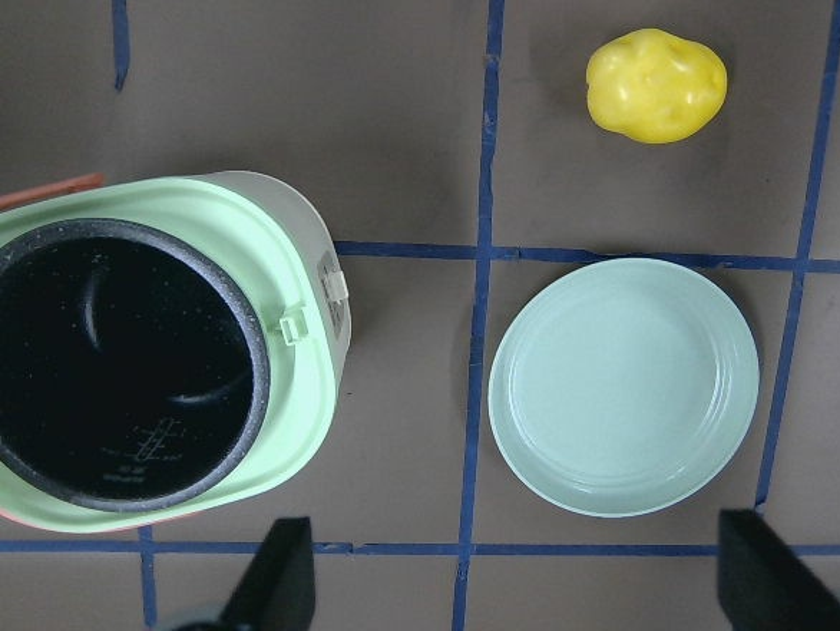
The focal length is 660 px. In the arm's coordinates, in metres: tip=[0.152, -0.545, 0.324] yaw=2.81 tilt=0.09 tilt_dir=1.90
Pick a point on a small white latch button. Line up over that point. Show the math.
Small white latch button: pixel (333, 287)
Going straight down, the gripper lands at: (454, 294)
Offset right in the picture ~ -0.071 m
Offset up in the picture ~ 0.025 m
Picture right, in the arm's axes = (cos(yaw), sin(yaw)) = (cos(2.81), sin(2.81)) = (-0.946, 0.326)
Picture up, in the arm's axes = (-sin(yaw), cos(yaw)) = (-0.326, -0.946)
Move = offset right * picture right + offset up * picture up = -0.071 * (-0.946, 0.326) + 0.025 * (-0.326, -0.946) = (0.059, -0.047) m
Goal = tip + move = (0.152, -0.545) + (0.059, -0.047) = (0.211, -0.592) m
Length of the move = sqrt(0.059**2 + (-0.047)**2) = 0.075 m
Lined up before the move (within 0.02 m)? 0.075 >= 0.02, so no
